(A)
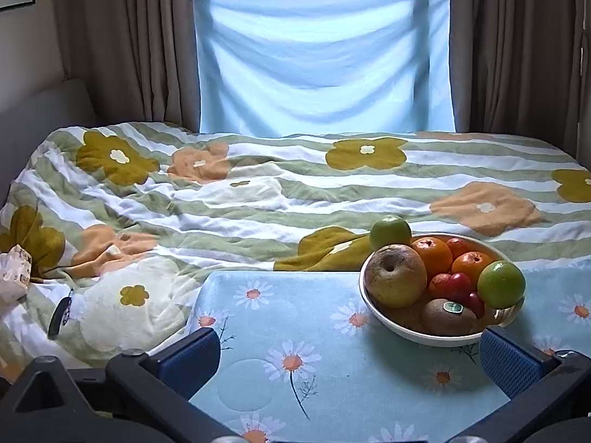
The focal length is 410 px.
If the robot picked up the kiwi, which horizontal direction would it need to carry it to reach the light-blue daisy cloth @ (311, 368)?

left

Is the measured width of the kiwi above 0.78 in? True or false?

True

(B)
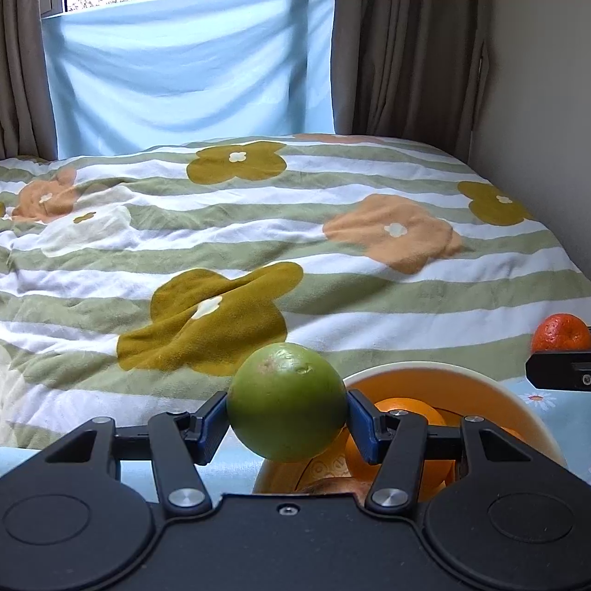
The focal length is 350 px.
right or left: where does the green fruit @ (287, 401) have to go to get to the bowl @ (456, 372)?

right

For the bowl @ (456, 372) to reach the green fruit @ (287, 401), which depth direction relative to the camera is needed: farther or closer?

closer

